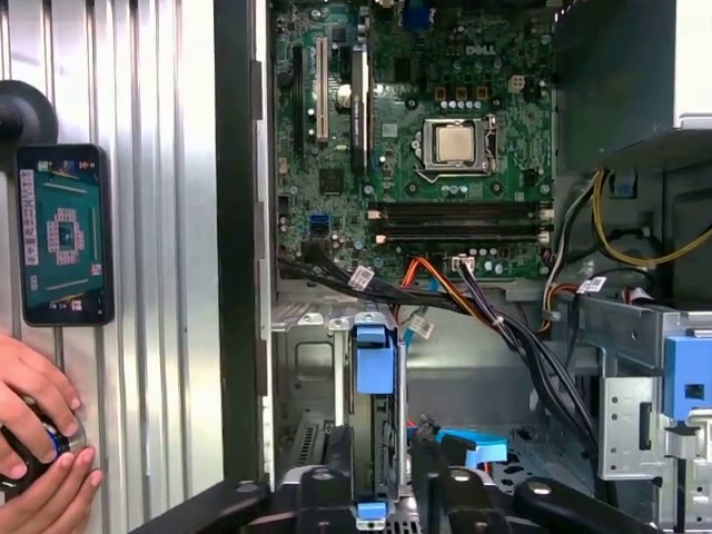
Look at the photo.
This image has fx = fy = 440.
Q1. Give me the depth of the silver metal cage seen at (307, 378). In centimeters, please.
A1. 41.2 centimeters.

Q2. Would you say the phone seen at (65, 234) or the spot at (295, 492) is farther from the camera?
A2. The phone seen at (65, 234).

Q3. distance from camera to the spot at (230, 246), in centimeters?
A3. 23.6 centimeters.

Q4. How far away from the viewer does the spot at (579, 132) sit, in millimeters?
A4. 361 millimeters.

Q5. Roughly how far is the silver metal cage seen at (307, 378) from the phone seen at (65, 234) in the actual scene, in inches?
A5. 10.2 inches.

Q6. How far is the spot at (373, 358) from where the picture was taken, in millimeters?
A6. 256 millimeters.

